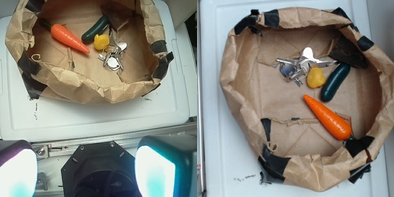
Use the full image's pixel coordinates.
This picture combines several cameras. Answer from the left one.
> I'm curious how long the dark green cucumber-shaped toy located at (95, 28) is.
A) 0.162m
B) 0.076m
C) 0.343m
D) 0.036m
B
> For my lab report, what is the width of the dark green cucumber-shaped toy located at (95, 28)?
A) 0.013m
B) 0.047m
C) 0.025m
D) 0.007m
C
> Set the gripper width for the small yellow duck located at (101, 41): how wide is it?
0.032m
